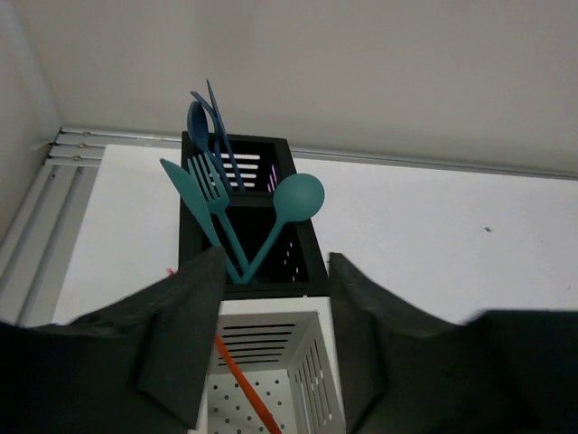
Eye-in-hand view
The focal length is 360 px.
1. I want to know how far the orange utensil at column 242, row 382 is from the camera. I need it in centimeters. Roughly is fine. Just the number.
24
2. Give an estimate of the distance between the teal fork at column 206, row 192 and the orange utensil at column 242, row 382. I need it in centimeters. Roughly is fine. Just the number.
14
3. The teal spoon at column 298, row 196 — depth, in centimeters? Roughly is fine. Just the number.
29
4. closer to camera: the teal fork at column 206, row 192 or the surface at column 464, row 71?
teal fork at column 206, row 192
5. Which one is farther, camera-wise: the surface at column 222, row 222 or the surface at column 15, row 65?
surface at column 15, row 65
6. depth from camera for the surface at column 234, row 275
I need it in centimeters. Roughly is fine. Just the number.
28
7. The surface at column 232, row 347 — depth, in centimeters? Roughly is fine. Just the number.
26
8. In this image, which is closer: the surface at column 166, row 206 or the surface at column 426, row 152?
surface at column 166, row 206
